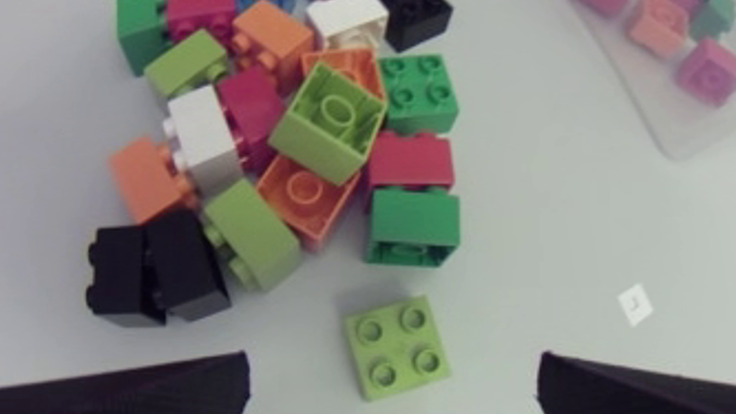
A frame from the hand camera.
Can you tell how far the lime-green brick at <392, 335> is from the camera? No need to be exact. Looks like 18 centimeters.
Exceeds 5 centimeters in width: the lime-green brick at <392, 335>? no
